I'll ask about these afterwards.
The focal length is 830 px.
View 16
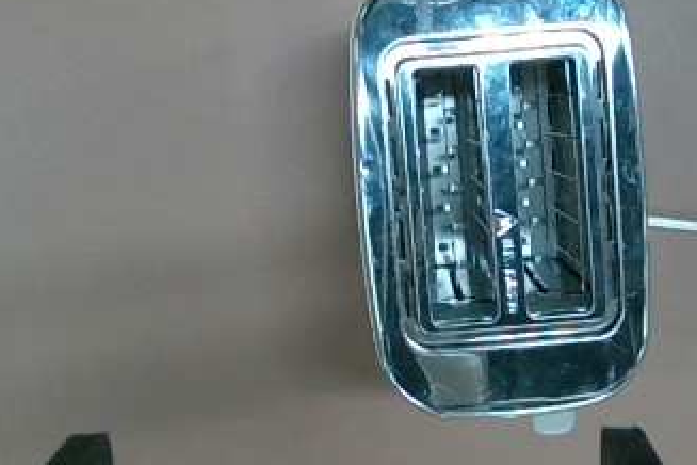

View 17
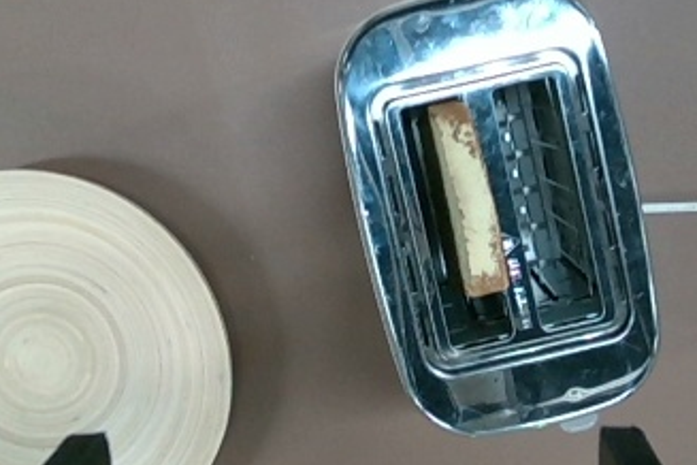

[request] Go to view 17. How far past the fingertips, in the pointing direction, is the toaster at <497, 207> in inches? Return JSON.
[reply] {"value_in": 12.6}
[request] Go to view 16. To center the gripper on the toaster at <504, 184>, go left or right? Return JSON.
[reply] {"value": "right"}
